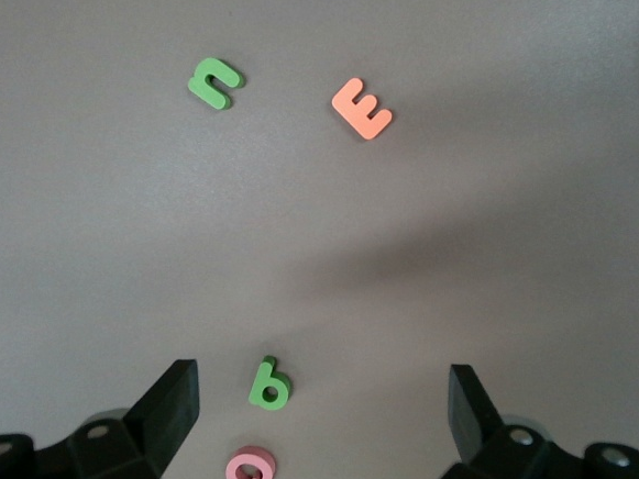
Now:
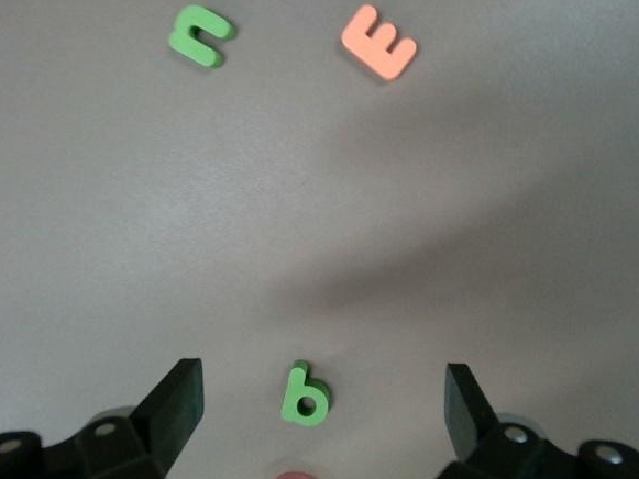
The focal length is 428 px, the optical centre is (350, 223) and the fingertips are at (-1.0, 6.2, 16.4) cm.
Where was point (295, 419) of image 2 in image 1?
[259, 403]
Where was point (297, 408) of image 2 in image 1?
[262, 394]
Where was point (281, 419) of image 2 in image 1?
[247, 402]
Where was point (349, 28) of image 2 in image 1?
[338, 94]
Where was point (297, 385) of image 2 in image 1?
[264, 376]
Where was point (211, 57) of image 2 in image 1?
[222, 102]
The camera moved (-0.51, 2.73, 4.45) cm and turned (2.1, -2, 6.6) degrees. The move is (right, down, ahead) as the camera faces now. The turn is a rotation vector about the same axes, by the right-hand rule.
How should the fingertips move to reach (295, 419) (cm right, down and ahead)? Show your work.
In image 1: (259, 403)
Lens distortion: small, but the point shifts too little to triangulate reliably
Estimated depth ≈ 22.9 cm
Right of the camera = (x − centre x) × depth ÷ focal length = (295 − 350) × 22.9 ÷ 428 = -2.9 cm
Down from the camera = (y − centre y) × depth ÷ focal length = (419 − 223) × 22.9 ÷ 428 = 10.5 cm
From the fingertips = (right, down, depth) − fingertips = (-2.9, 10.5, 22.9) − (-1.0, 6.2, 16.4) = (-1.9, 4.3, 6.5) cm
Would closing now pinch that exact spot? no
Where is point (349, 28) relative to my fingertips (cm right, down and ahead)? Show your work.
In image 1: (338, 94)
Lens distortion: small
With the camera's turn undone = (338, 94) rotated by (-2.1, 2, -6.6) degrees = (339, 112)
Disparity in y = 112 − 28 = 84 px
Pixels from centre = 112 − 223 = -111 px
Depth = (focal length × move down − pixels from centre × move ahead) ÷ disparity = (428 × 2.73 − (-111) × 4.45) ÷ 84 = (1168.44 − (-493.95)) ÷ 84 = 1662.39 ÷ 84 = 19.8 cm
Right of the camera = (x − centre x) × depth ÷ focal length = (349 − 350) × 19.8 ÷ 428 = 0.0 cm
Down from the camera = (y − centre y) × depth ÷ focal length = (28 − 223) × 19.8 ÷ 428 = -9.0 cm
From the fingertips = (right, down, depth) − fingertips = (0.0, -9.0, 19.8) − (-1.0, 6.2, 16.4) = (1.0, -15.2, 3.4) cm
Would closing now pinch that exact spot? no
